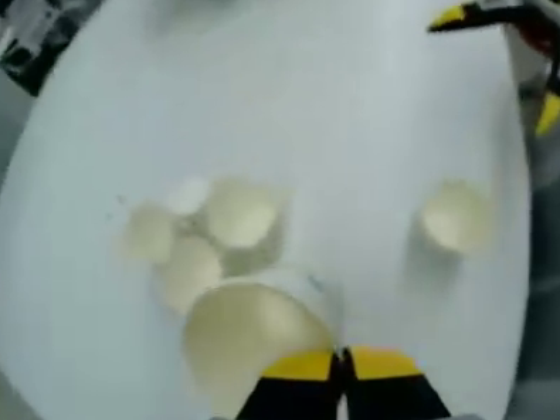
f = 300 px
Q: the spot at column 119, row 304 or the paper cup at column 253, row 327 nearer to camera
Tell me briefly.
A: Closer: the paper cup at column 253, row 327
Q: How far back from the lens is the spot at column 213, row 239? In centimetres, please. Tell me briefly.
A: Depth: 29.4 cm.
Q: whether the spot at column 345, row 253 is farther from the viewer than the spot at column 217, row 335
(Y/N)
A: Y
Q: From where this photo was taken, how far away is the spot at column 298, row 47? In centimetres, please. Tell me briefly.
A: Roughly 45.1 cm from the viewpoint.
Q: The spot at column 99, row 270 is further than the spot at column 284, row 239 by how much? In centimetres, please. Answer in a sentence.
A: It's 5.7 cm farther away.
